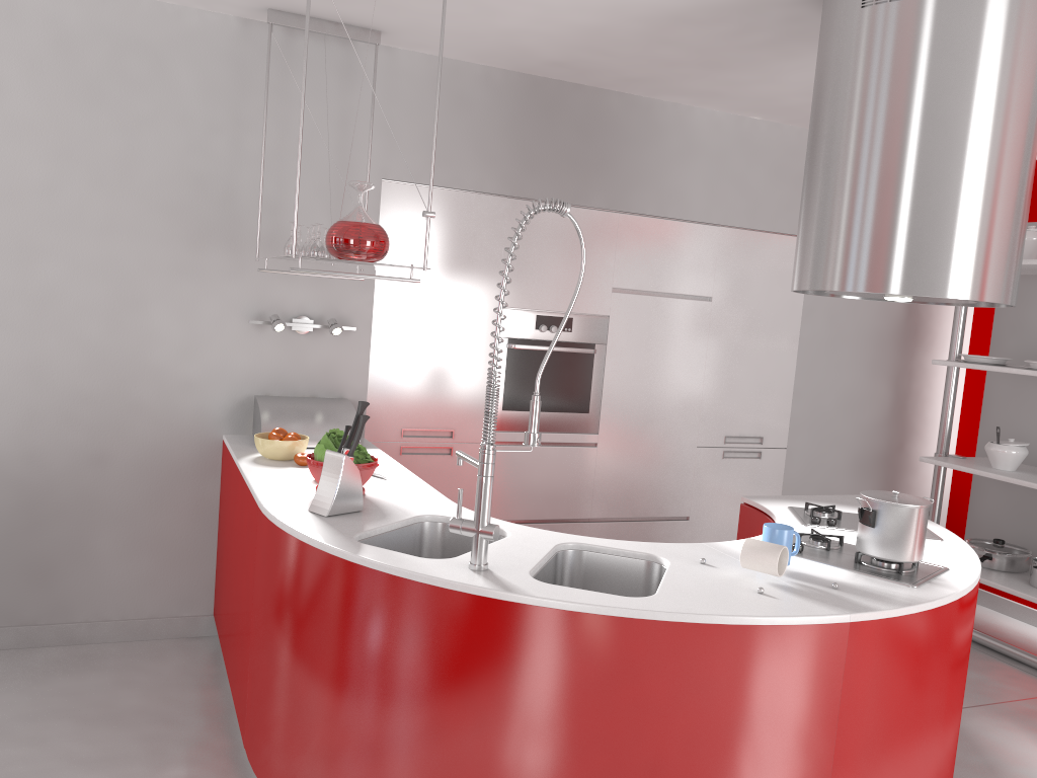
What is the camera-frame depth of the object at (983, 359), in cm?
454.2
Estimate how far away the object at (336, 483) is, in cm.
265.9
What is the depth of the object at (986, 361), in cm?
454.4
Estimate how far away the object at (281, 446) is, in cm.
341.0
